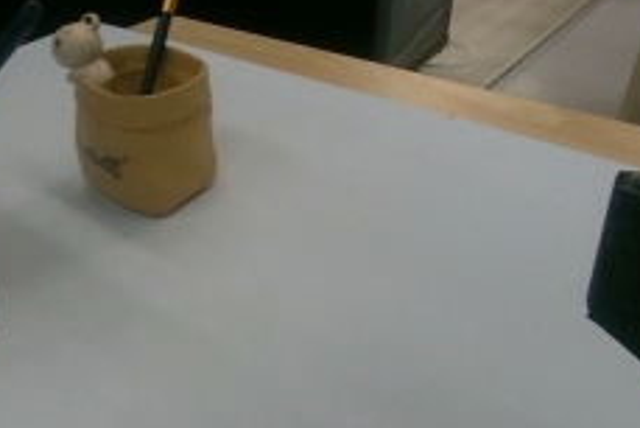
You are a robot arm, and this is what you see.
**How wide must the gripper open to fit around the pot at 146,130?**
approx. 7.7 centimetres

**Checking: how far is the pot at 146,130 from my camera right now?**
approx. 31.9 centimetres

